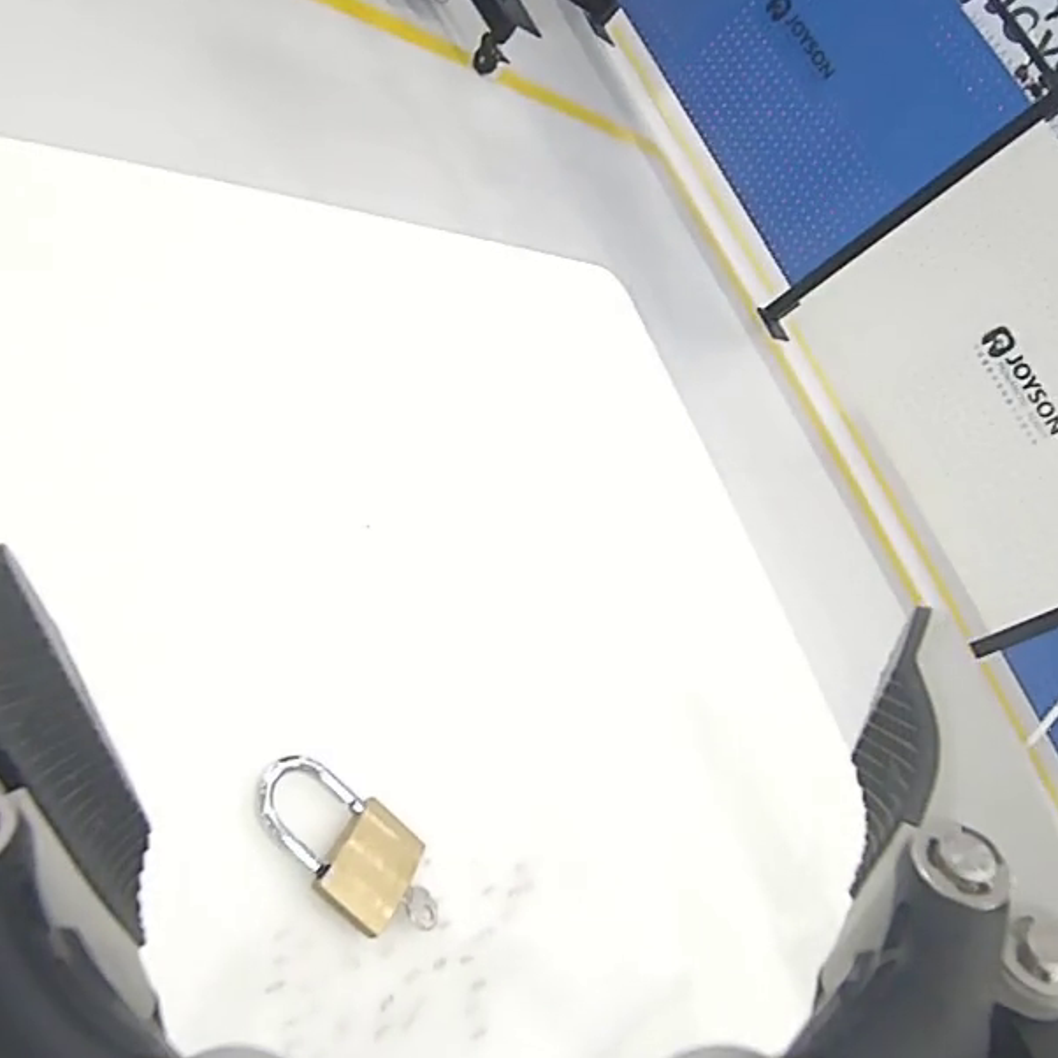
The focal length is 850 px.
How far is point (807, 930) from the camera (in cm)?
54.4
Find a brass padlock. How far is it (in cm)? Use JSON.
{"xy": [369, 867], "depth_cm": 34.2}
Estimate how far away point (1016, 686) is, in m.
2.696
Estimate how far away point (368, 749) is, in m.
0.371
